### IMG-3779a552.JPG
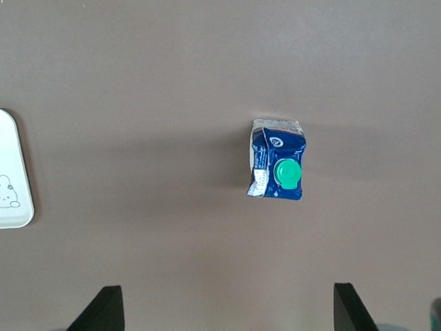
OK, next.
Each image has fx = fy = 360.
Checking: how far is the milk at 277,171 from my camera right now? 414mm
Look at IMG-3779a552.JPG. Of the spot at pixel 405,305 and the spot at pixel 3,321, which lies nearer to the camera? the spot at pixel 405,305
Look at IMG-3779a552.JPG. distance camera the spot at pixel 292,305 677mm
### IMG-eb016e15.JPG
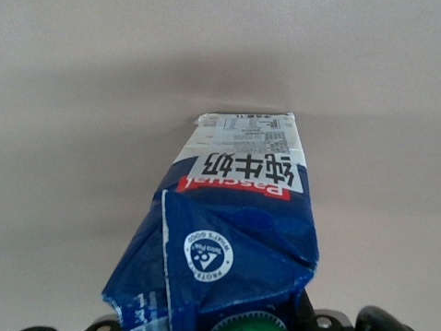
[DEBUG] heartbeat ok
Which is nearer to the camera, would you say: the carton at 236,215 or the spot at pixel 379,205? the carton at 236,215
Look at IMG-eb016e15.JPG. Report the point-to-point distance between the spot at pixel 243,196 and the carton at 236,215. 11mm
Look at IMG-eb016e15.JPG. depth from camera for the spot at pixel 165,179 160mm
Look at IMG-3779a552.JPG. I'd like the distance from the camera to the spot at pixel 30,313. 748mm
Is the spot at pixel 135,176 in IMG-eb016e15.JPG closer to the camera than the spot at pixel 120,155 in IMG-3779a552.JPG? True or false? true
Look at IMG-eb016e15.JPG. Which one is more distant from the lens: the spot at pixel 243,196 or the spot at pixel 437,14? the spot at pixel 437,14
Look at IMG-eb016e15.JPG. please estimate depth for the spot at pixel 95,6 262mm
